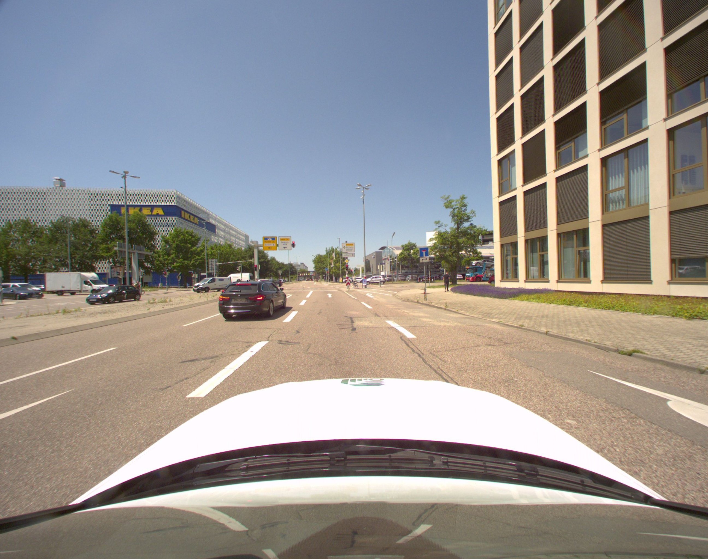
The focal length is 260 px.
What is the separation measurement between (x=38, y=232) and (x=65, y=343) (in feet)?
305

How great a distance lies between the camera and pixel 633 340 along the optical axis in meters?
5.98

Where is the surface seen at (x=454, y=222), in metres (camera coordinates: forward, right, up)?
(33.27, 11.98, 6.82)

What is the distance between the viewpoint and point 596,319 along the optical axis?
8.38 meters

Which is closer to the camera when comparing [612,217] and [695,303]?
[695,303]

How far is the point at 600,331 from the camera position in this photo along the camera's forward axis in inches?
273

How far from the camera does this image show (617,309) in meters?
9.78

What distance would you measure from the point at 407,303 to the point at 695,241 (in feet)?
40.4

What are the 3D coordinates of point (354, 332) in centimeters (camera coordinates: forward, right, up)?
(742, -13, -150)

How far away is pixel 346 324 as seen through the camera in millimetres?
8789

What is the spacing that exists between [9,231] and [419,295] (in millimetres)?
95147

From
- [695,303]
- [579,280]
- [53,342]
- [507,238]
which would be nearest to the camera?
[53,342]

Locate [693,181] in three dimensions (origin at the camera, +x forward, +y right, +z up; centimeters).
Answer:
(1179, 1490, 424)

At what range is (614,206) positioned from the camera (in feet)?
45.7

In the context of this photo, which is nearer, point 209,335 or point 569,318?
point 209,335

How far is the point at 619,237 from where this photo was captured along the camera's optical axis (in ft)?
44.3

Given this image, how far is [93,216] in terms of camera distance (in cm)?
7689

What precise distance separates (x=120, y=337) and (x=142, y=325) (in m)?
2.39

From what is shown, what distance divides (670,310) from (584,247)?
8.40m

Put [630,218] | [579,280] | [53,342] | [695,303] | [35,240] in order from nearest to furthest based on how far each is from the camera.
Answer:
[53,342] < [695,303] < [630,218] < [579,280] < [35,240]

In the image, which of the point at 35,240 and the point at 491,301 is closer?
the point at 491,301

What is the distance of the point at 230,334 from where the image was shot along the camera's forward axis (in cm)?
756

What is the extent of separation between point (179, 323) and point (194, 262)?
6666 cm
